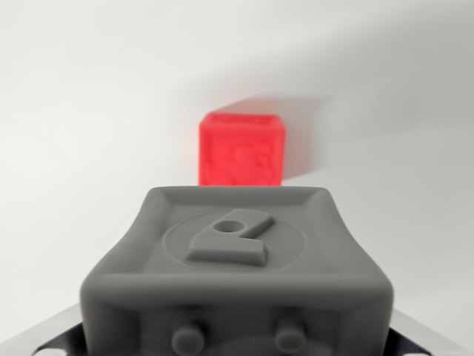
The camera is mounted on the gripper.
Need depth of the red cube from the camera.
Somewhere near 23.4 cm.
